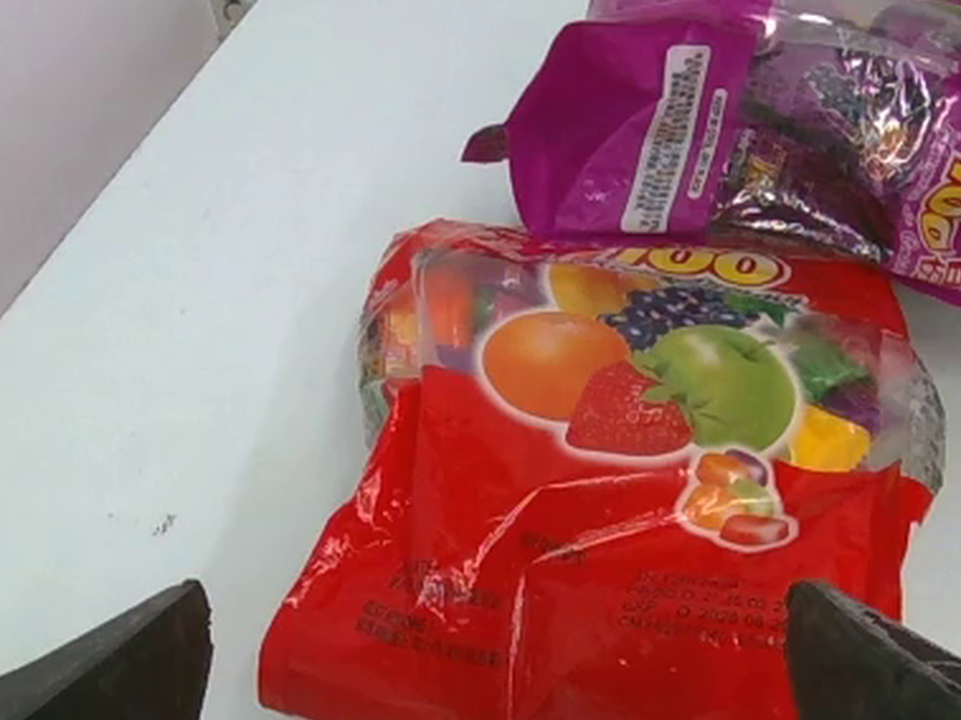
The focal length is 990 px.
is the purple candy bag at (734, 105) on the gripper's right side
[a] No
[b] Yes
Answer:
b
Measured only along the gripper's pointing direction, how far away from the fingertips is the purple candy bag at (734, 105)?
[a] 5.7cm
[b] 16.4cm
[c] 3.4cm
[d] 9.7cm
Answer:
b
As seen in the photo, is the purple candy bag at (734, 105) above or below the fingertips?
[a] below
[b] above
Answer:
b
